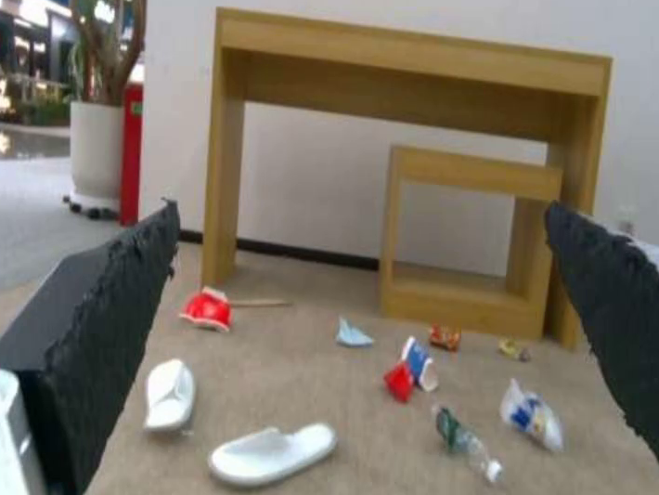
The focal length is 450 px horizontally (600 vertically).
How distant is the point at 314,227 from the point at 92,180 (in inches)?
47.31

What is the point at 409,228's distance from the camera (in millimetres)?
2134

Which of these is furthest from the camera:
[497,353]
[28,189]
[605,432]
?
[28,189]

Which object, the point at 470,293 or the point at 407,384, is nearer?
the point at 407,384

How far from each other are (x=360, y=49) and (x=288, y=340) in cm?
74.3

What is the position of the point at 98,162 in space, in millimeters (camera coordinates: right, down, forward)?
(-1205, -330, 2319)

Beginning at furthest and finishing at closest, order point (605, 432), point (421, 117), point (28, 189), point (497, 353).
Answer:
point (28, 189), point (421, 117), point (497, 353), point (605, 432)

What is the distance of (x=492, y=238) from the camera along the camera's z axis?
6.949 ft

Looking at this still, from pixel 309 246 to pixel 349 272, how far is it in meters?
0.227

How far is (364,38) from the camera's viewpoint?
4.795 feet

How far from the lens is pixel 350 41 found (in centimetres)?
146.5

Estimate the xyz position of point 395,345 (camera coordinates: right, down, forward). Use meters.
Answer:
(0.203, 0.225, 1.396)

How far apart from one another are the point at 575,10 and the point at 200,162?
1793 mm

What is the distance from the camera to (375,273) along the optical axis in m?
2.131

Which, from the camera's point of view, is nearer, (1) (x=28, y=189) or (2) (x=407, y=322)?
(2) (x=407, y=322)

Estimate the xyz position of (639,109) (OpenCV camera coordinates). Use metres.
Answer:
(1.409, -0.471, 2.007)

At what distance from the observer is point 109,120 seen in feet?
7.498

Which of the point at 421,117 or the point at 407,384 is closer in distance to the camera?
the point at 407,384

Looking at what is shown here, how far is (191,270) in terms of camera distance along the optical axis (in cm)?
180.2

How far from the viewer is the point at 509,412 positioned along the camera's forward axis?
1.056 m

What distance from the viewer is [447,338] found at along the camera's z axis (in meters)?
1.399

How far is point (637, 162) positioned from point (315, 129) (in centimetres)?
148.8

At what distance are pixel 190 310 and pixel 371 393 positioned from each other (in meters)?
0.572
